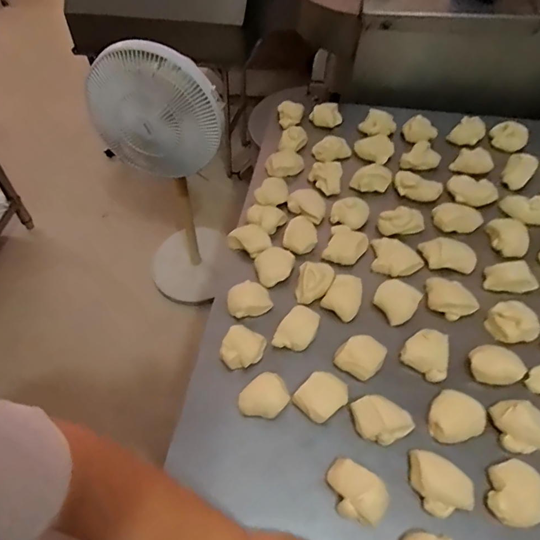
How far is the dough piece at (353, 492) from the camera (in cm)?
49.4
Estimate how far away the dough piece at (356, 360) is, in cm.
59.3
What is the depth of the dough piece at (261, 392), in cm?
56.6
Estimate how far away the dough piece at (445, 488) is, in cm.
49.5
